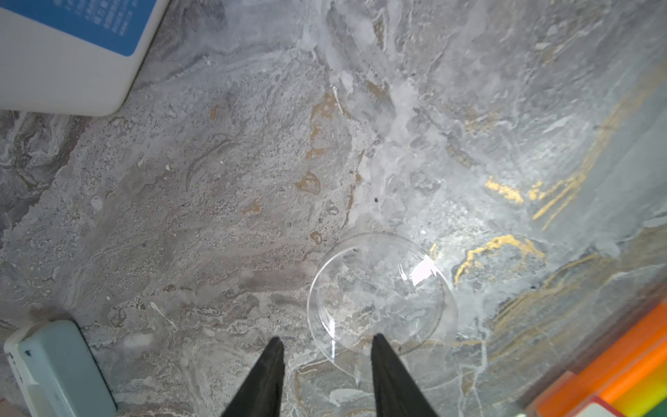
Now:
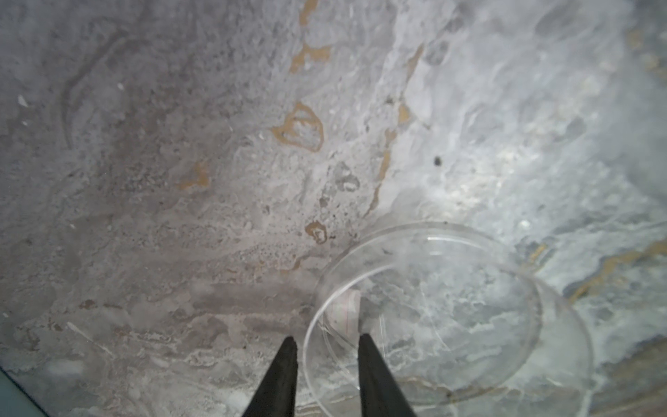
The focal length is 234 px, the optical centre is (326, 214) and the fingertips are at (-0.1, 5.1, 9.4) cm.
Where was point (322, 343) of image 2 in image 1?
[318, 311]
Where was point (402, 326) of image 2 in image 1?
[366, 297]
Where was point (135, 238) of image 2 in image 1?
[211, 242]
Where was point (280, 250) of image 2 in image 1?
[295, 248]
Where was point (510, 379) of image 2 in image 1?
[434, 334]
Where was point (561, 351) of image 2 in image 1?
[461, 311]
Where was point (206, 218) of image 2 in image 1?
[255, 230]
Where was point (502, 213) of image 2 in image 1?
[411, 226]
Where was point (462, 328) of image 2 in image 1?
[401, 297]
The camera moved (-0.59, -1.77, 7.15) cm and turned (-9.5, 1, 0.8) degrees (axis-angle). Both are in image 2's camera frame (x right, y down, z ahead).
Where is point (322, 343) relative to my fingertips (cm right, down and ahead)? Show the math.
Same point in image 1: (318, 311)
Lens distortion: small
Without the rotation = (318, 311) rotated by (9.5, -1, -0.8) degrees = (315, 268)
Parallax in y = 268 - 343 = -75 px
Pixels from centre = 268 - 214 = 54 px
Depth = (focal length * move down - pixels from centre * move ahead) / parallax = (234 * (-1.77) - 54 * 7.15) / (-75) = (-414.18 - 386.1) / (-75) = -800.28 / (-75) = 10.7 cm
Right of the camera ~ -0.2 cm
Down from the camera ~ 5.5 cm
From the fingertips = (right, down, depth) - fingertips = (-0.2, 5.5, 10.7) - (-0.1, 5.1, 9.4) = (-0.1, 0.4, 1.3) cm
Between the fingers? maybe
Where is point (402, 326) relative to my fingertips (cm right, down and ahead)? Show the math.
Same point in image 1: (366, 297)
Lens distortion: small
Without the rotation = (366, 297) rotated by (9.5, -1, -0.8) degrees = (361, 255)
Parallax in y = 255 - 326 = -71 px
Pixels from centre = 255 - 214 = 41 px
Depth = (focal length * move down - pixels from centre * move ahead) / parallax = (234 * (-1.77) - 41 * 7.15) / (-71) = (-414.18 - 293.15) / (-71) = -707.33 / (-71) = 10.0 cm
Right of the camera ~ 3.2 cm
Down from the camera ~ 4.5 cm
From the fingertips = (right, down, depth) - fingertips = (3.2, 4.5, 10.0) - (-0.1, 5.1, 9.4) = (3.3, -0.6, 0.6) cm
Between the fingers? maybe
